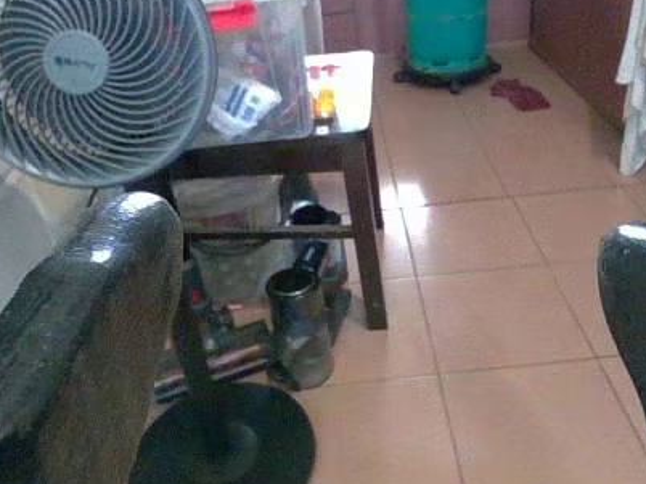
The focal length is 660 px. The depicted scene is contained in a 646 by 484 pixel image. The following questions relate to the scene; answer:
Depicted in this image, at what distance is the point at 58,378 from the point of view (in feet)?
0.207

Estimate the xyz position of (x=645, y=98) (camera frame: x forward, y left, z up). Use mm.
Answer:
(1437, -732, 324)

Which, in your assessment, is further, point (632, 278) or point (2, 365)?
point (632, 278)

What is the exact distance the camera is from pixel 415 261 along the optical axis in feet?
4.634

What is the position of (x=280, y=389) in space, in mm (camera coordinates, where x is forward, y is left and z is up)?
(1127, 69, -246)

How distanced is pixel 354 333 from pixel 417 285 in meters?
0.181

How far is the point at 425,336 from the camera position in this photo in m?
1.223

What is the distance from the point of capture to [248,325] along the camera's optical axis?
4.038 feet

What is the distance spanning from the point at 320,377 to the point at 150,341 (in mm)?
1085

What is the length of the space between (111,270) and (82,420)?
17 mm

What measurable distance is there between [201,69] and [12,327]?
596 mm

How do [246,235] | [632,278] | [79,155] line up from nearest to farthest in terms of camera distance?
[632,278] → [79,155] → [246,235]

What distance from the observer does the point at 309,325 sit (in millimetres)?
1101

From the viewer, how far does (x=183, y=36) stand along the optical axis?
62.0 cm

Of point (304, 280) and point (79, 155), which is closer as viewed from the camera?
point (79, 155)

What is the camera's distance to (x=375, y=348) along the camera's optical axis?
121.6cm

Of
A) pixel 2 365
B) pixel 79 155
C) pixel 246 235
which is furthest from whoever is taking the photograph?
pixel 246 235

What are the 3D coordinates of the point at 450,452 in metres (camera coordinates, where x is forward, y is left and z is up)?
(1.013, -0.195, -0.318)

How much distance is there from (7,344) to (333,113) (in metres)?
1.012

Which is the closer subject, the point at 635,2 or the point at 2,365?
the point at 2,365

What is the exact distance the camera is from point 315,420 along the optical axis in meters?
1.096

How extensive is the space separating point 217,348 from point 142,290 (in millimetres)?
1126

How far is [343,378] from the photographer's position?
1166mm
